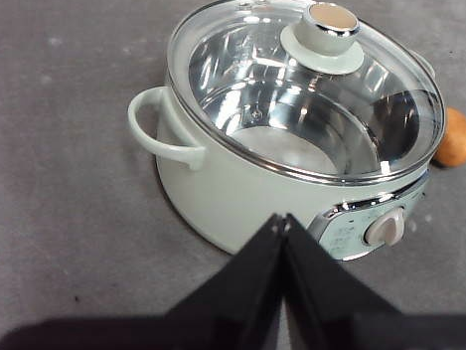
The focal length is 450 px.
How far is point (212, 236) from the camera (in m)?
0.372
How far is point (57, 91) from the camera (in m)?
0.493
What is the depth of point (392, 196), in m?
0.331
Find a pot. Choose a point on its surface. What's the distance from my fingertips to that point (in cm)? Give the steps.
Where the fingertips would meet: pixel (281, 229), depth ~ 13.3 cm
Pot: pixel (255, 187), depth ~ 31.3 cm
Forward = object depth - fingertip depth = 31.3 - 13.3 = 18.0 cm
Right of the fingertips ~ -1.8 cm
Down from the fingertips ~ 0.8 cm
Total distance = sqrt(forward**2 + right**2 + down**2) = sqrt(18.0**2 + (-1.8)**2 + 0.8**2) = 18.1 cm
